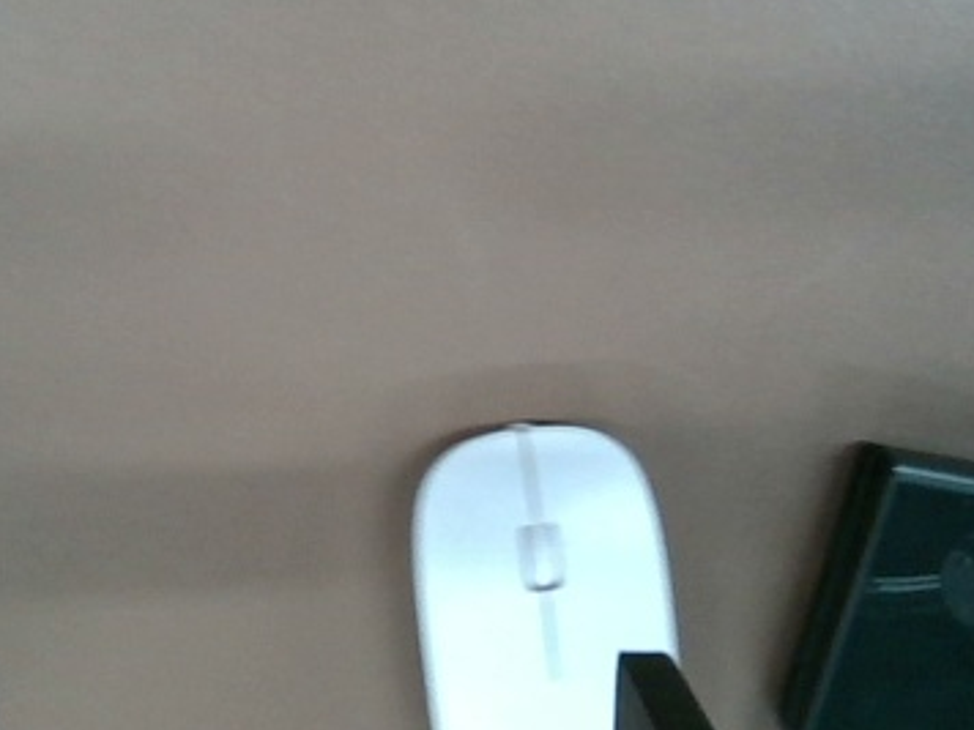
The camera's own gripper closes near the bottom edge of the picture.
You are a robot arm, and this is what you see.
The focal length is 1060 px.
- Relative to the gripper, how far over to the left or right is the mouse seen at 540,537 in cm?
- Right by 4.9 centimeters
- How far forward along the tool axis does the mouse seen at 540,537 sit relative to the gripper's fingertips in cm?
- 7.9 centimeters
- Report the mouse seen at 540,537's offset above or below the gripper's aim line in the gripper's frame. In cm, please.
- Up by 0.3 centimeters
